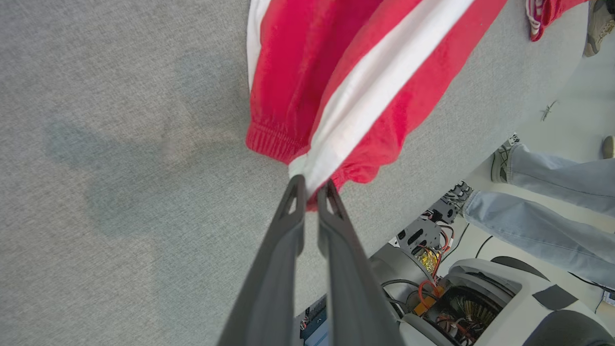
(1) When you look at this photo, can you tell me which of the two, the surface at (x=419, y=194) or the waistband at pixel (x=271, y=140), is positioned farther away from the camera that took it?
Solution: The surface at (x=419, y=194)
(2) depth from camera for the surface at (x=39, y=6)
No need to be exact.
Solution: Approximately 12 centimeters
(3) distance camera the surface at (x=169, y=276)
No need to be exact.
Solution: Approximately 20 centimeters
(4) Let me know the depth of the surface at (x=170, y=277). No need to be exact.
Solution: Approximately 20 centimeters
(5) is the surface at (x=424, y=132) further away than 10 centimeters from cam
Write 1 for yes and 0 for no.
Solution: 1
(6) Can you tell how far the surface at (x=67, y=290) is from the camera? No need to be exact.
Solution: Approximately 16 centimeters
